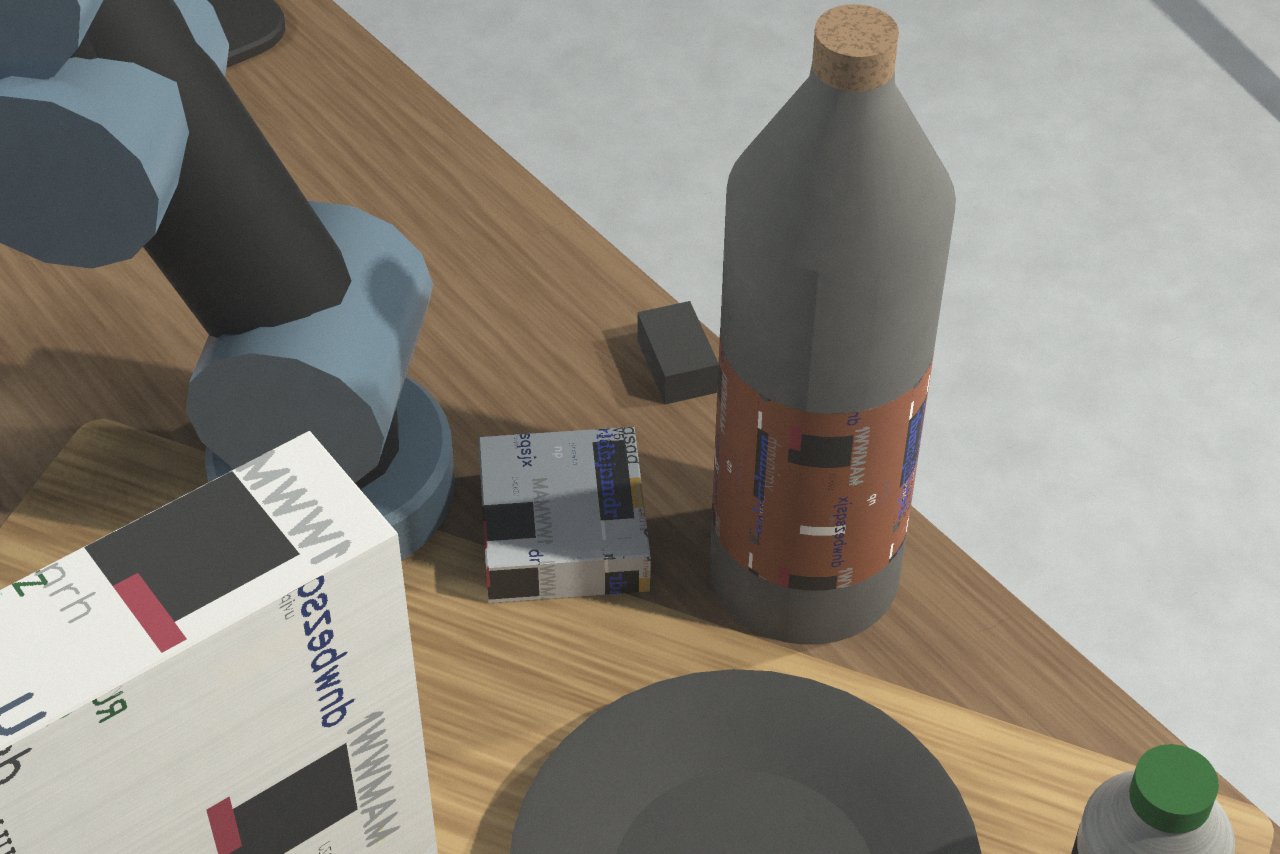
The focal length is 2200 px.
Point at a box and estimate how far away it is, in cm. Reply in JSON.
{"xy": [563, 515], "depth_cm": 100.2}
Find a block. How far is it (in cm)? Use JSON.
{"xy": [677, 352], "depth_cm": 108.1}
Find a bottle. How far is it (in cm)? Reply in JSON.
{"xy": [827, 342], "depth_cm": 84.3}
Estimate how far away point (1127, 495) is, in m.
2.085
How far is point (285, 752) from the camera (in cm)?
68.8
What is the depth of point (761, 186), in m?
0.822
